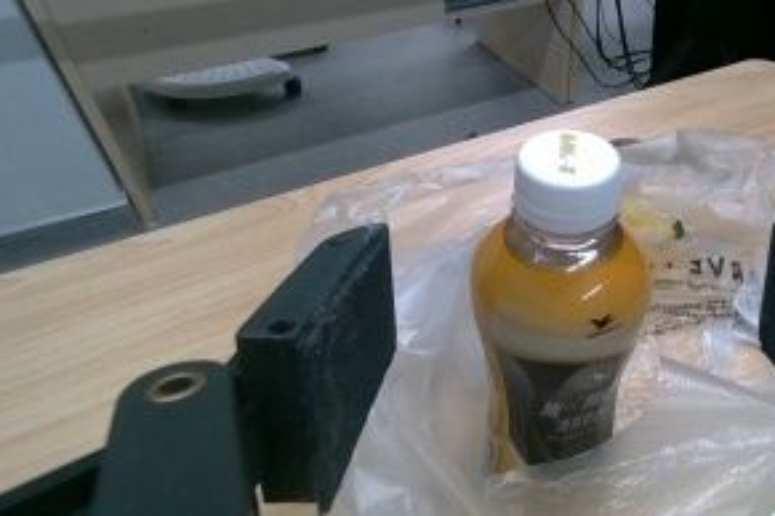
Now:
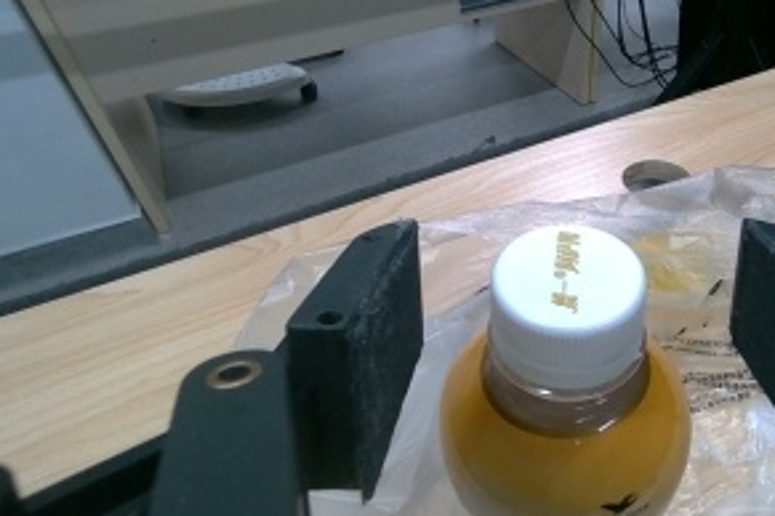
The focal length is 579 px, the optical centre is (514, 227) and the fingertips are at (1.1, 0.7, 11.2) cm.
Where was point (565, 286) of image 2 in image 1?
[567, 162]
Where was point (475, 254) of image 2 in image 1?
[478, 200]
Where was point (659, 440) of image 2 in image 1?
[630, 285]
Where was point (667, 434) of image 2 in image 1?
[634, 279]
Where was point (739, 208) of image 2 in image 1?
[697, 163]
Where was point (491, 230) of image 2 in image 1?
[494, 176]
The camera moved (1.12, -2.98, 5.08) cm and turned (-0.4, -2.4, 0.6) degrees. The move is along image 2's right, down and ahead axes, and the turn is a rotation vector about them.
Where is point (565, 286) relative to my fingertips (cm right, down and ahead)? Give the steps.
Match in image 1: (567, 162)
Lens distortion: small
Corrected for the turn = (567, 162) rotated by (0.4, 2.4, -0.6) degrees = (591, 157)
Disparity in y = 157 - 286 = -129 px
Pixels from centre = 157 - 227 = -70 px
Depth = (focal length * move down - pixels from centre * move ahead) / disparity = (579 * (-2.98) - (-70) * 5.08) / (-129) = (-1725.42 - (-355.6)) / (-129) = -1369.82 / (-129) = 10.6 cm
Right of the camera = (x - centre x) * depth / focal length = (565 - 514) * 10.6 / 579 = 0.9 cm
Down from the camera = (y - centre y) * depth / focal length = (286 - 227) * 10.6 / 579 = 1.1 cm
From the fingertips = (right, down, depth) - fingertips = (0.9, 1.1, 10.6) - (1.1, 0.7, 11.2) = (-0.2, 0.4, -0.6) cm
If I closed now, would that point be between the fingertips? yes
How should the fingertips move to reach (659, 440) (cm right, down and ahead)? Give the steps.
Match in image 1: (630, 285)
Lens distortion: small
Corrected for the turn = (630, 285) rotated by (0.4, 2.4, -0.6) degrees = (656, 280)
Disparity in y = 280 - 440 = -160 px
Pixels from centre = 280 - 227 = 53 px
Depth = (focal length * move down - pixels from centre * move ahead) / disparity = (579 * (-2.98) - 53 * 5.08) / (-160) = (-1725.42 - 269.24) / (-160) = -1994.66 / (-160) = 12.5 cm
Right of the camera = (x - centre x) * depth / focal length = (659 - 514) * 12.5 / 579 = 3.1 cm
Down from the camera = (y - centre y) * depth / focal length = (440 - 227) * 12.5 / 579 = 4.6 cm
From the fingertips = (right, down, depth) - fingertips = (3.1, 4.6, 12.5) - (1.1, 0.7, 11.2) = (2.0, 3.9, 1.3) cm
If I closed now, would that point be between the fingertips? no
